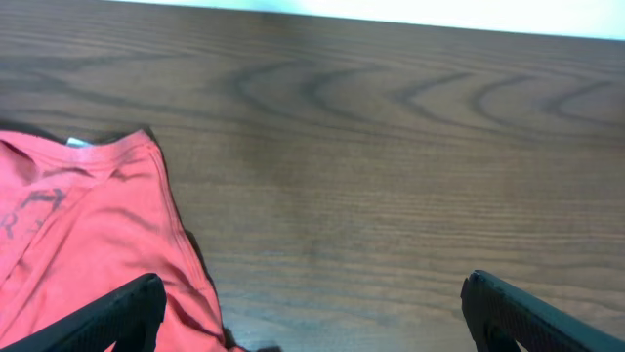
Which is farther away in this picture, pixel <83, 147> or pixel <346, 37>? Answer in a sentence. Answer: Pixel <346, 37> is more distant.
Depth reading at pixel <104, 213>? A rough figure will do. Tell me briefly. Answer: Approximately 30 centimeters.
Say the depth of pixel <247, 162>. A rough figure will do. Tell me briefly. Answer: Maybe 34 centimeters.
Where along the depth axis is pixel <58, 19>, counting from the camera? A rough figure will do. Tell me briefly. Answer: Estimated at 35 centimeters.
